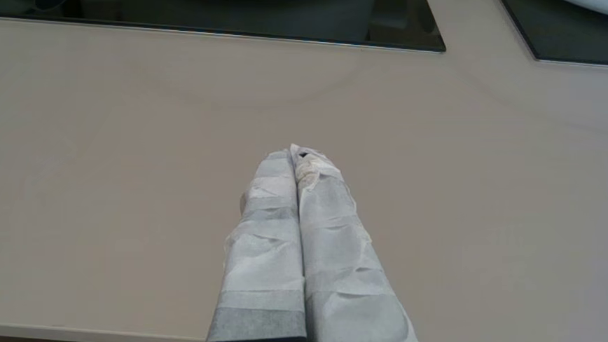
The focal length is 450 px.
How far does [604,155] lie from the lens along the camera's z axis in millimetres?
351

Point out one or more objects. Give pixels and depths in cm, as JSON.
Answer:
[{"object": "bare counter", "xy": [18, 162], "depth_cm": 27.4}, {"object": "black cooktop", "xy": [410, 23], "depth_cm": 43.4}]

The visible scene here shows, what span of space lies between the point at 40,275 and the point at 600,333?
303 mm

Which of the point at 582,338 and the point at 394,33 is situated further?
the point at 394,33

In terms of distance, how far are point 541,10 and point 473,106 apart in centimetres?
18.6

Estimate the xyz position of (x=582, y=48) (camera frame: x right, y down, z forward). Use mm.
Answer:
(251, -111, 439)

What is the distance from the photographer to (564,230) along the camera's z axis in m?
0.298

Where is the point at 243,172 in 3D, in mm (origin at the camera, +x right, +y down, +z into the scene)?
(-40, 1, 293)

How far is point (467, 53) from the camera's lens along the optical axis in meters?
0.417

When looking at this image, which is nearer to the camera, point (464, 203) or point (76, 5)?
point (464, 203)

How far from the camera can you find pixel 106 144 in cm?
29.4

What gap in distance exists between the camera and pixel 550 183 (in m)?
0.324

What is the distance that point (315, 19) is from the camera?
420mm

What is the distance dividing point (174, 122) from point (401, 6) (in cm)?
26.2

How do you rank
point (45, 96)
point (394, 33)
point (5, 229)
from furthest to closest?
point (394, 33) → point (45, 96) → point (5, 229)

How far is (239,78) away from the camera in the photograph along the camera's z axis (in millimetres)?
356

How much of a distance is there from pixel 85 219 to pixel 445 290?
21.1cm

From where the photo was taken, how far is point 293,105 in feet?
1.124
